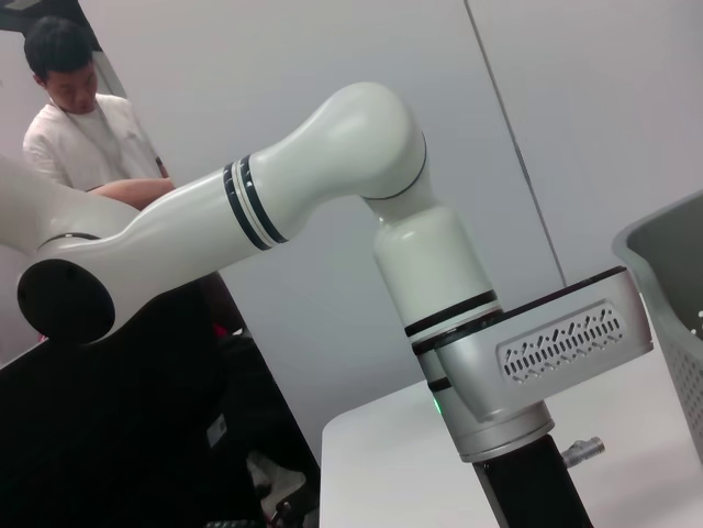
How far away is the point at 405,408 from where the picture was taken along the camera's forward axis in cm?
75.5

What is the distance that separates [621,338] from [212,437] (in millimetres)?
737

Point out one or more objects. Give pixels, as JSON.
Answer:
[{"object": "person", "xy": [77, 100]}]

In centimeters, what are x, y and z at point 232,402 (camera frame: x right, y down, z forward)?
(-19.2, 20.4, 101.5)

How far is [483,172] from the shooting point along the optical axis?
79.4 cm

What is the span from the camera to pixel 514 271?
832 millimetres

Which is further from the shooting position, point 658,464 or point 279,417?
point 279,417

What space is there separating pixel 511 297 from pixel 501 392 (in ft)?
1.641

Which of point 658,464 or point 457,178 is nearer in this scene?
point 658,464

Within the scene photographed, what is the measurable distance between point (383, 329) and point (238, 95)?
13.38 inches

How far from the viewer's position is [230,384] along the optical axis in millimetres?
1013

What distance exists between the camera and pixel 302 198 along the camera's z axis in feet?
1.316

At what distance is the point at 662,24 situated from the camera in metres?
0.733

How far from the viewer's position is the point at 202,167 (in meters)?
0.806

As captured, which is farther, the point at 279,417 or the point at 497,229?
the point at 279,417

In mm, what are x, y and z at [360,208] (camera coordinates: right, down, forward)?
(3, -73, 812)

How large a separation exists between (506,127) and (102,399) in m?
0.574

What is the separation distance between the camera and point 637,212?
0.803 metres
